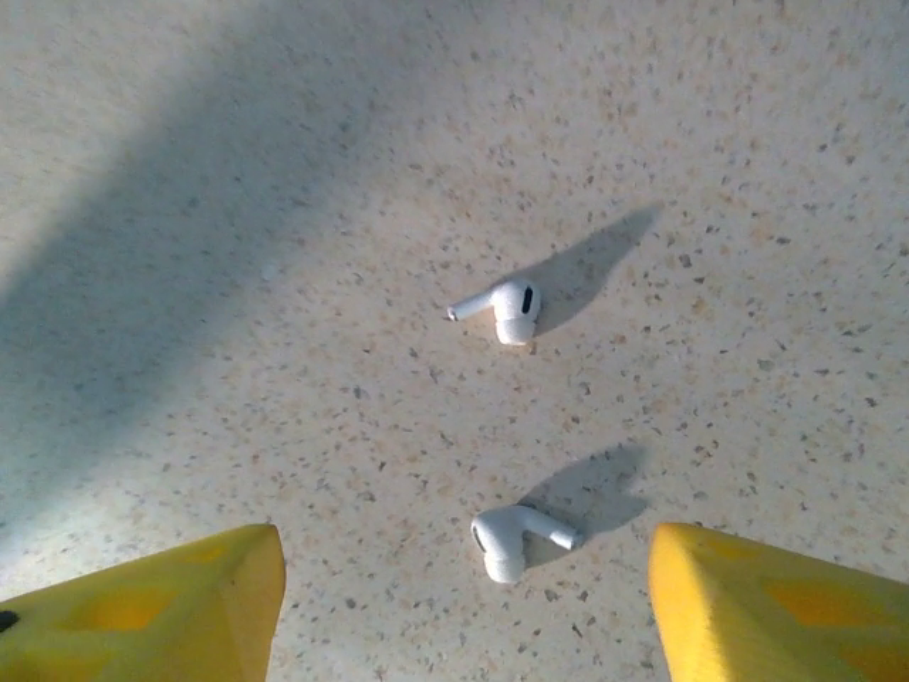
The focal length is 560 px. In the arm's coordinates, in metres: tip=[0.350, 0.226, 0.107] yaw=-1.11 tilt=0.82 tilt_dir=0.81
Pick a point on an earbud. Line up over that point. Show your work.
Earbud: pixel (500, 529)
Going straight down, the gripper lands at: (558, 536)
Offset right in the picture ≈ -0.016 m
Offset up in the picture ≈ 0.002 m
Picture right, in the arm's axes = (cos(yaw), sin(yaw)) = (cos(-1.11), sin(-1.11)) = (0.445, -0.896)
Picture up, in the arm's axes = (-sin(yaw), cos(yaw)) = (0.896, 0.445)
Move = offset right × picture right + offset up × picture up = -0.016 × (0.445, -0.896) + 0.002 × (0.896, 0.445) = (-0.005, 0.015) m
New position = tip + move = (0.350, 0.226) + (-0.005, 0.015) = (0.345, 0.241) m
Length of the move = √((-0.005)² + 0.015²) = 0.016 m
Lined up before moving (within 0.02 m)? 0.016 < 0.02, so yes
